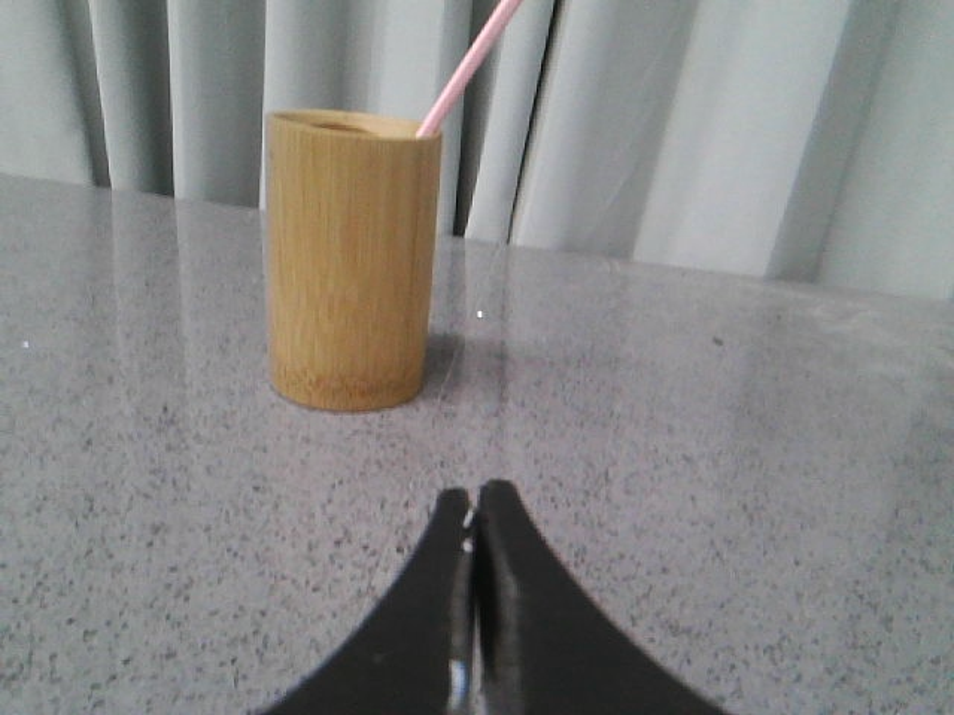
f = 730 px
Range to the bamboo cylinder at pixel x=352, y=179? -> 30.4 centimetres
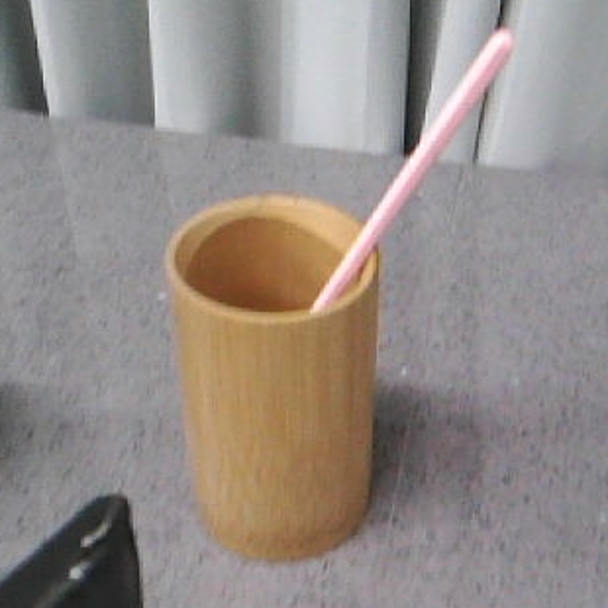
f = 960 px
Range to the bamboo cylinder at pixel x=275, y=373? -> 33.8 centimetres
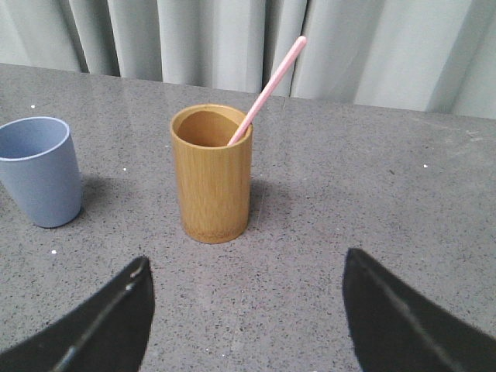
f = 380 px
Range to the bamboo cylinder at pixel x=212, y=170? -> 34.6 centimetres
